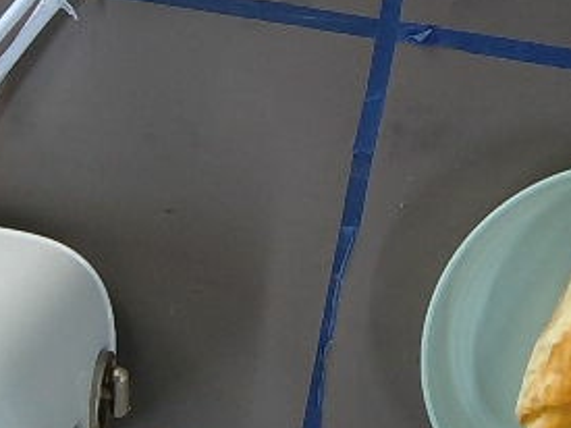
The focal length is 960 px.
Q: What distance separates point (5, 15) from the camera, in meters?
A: Around 0.460 meters.
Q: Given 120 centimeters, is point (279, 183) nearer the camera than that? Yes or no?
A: Yes.
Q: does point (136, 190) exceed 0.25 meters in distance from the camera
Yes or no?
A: Yes.
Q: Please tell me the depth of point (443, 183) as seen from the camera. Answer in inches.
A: Its depth is about 19.1 inches.
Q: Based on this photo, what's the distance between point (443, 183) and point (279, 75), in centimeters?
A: They're about 9.9 centimeters apart.
